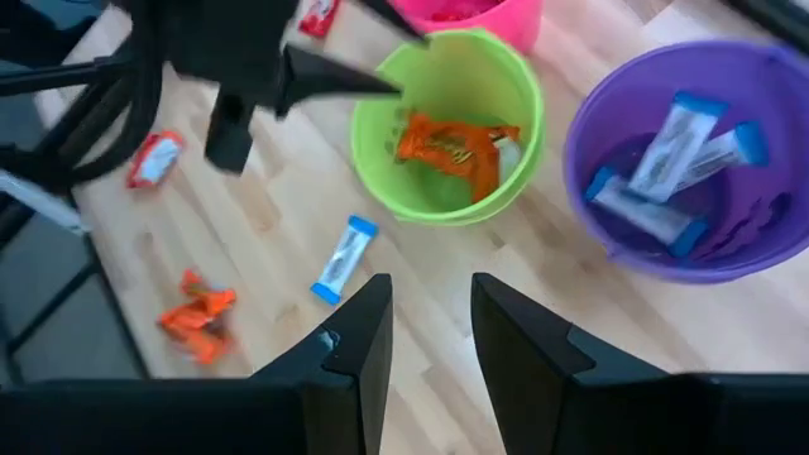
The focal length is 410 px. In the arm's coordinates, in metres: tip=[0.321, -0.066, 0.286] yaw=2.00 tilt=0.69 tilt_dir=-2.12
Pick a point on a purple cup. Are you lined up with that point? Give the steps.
Purple cup: at (748, 91)
Spot straight below the gripper: (549, 305)
Gap right in the image ≈ 0.140 m
Gap up in the image ≈ 0.136 m
Image right, in the arm's axes = (cos(yaw), sin(yaw)) = (cos(2.00), sin(2.00)) = (-0.416, 0.909)
Image up, in the arm's axes = (-sin(yaw), cos(yaw)) = (-0.909, -0.416)
Move = gap right × image right + gap up × image up = 0.140 × (-0.416, 0.909) + 0.136 × (-0.909, -0.416) = (-0.182, 0.071) m
Target = tip + move = (0.321, -0.066) + (-0.182, 0.071) = (0.139, 0.005) m
Distance to move = √((-0.182)² + 0.071²) = 0.195 m
Lined up (within 0.02 m)? 0.195 ≥ 0.02, so no
